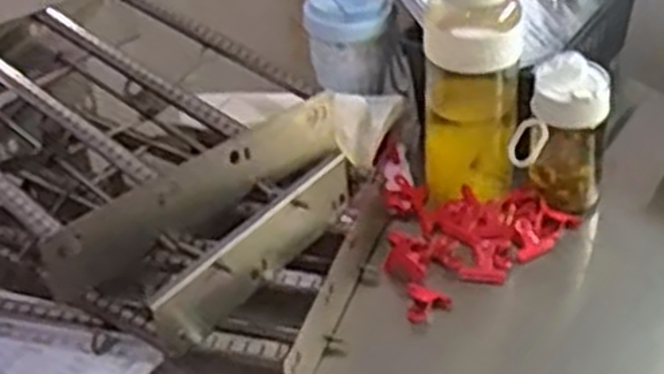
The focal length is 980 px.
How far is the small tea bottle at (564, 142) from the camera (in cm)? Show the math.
Endpoints: (571, 51), (550, 207)
True span ≈ 14.6 cm
Apparent span = √((571 - 550)² + (207 - 51)²) = 157 px
Distance = focal length × true span / apparent span = 980 × 14.6 / 157 = 91.1 cm
